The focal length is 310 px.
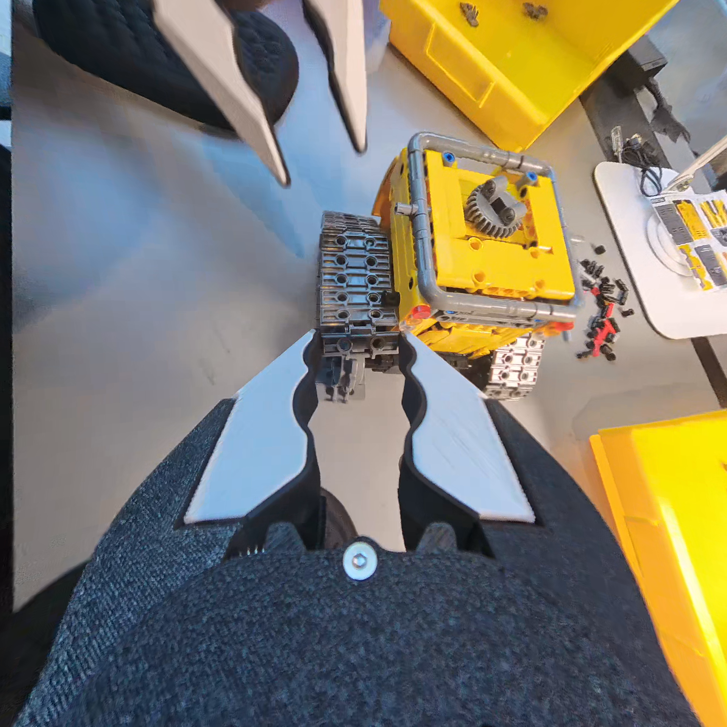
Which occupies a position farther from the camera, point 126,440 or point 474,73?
point 474,73

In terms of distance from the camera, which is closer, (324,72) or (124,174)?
(124,174)

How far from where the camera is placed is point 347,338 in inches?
5.72

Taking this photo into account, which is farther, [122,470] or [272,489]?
[122,470]

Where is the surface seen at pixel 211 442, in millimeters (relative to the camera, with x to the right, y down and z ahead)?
(-39, 20, 78)

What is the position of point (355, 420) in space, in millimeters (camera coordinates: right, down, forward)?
(-6, 42, 222)

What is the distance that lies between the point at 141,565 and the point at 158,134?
1.012 ft

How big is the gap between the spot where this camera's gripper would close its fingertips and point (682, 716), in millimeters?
135

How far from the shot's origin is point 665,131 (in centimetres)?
42.9

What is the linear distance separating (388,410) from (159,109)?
0.301 m

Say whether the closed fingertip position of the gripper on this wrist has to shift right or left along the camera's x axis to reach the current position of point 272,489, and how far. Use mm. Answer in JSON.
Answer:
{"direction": "left", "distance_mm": 20}

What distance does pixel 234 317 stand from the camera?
21.9 cm

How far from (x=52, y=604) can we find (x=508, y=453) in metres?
0.221

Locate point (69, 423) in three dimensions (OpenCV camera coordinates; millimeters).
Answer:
(-173, 35, 179)

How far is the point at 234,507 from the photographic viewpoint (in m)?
0.064

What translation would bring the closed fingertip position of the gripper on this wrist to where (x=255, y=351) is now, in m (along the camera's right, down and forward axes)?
(-0.077, 0.006, 0.064)

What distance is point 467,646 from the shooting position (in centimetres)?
4.3

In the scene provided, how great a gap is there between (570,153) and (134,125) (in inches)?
17.63

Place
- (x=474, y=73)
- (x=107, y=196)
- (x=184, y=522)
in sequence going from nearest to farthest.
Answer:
(x=184, y=522), (x=107, y=196), (x=474, y=73)

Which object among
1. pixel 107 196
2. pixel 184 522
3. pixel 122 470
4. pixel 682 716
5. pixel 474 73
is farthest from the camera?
pixel 474 73

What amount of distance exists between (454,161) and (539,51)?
42.8cm

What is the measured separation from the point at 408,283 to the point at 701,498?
1.161 feet

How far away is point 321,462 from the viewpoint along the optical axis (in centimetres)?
20.9

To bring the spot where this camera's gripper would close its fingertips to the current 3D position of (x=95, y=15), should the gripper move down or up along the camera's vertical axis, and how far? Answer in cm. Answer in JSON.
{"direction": "up", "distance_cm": 24.5}

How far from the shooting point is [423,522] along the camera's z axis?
75mm

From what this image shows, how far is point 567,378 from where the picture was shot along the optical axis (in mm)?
280

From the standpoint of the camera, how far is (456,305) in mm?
131
